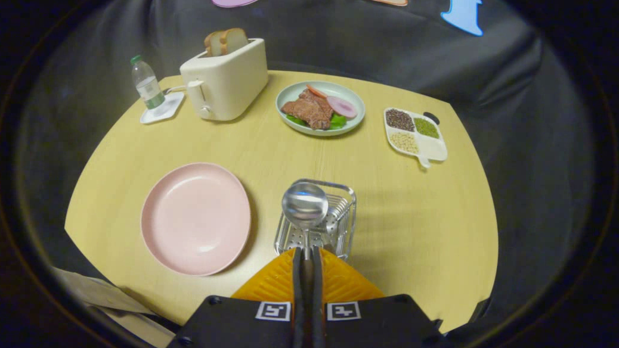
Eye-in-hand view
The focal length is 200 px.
Operator: What distance is there between the spoon at [305, 206] and the spot at pixel [219, 213] (inches)? Format: JSON
Robot: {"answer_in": 7.1}
Operator: Estimate depth: the spot at pixel [248, 221]. [inches] Format: JSON
Robot: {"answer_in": 10.4}
Operator: From where this photo was taken, how far away is the spoon at [305, 206] (inches)? Format: JSON
Robot: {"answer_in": 7.0}
Operator: How far away does the toaster at [225, 78] sit from the point where this was shot (inches)? Format: JSON
Robot: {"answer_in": 12.1}
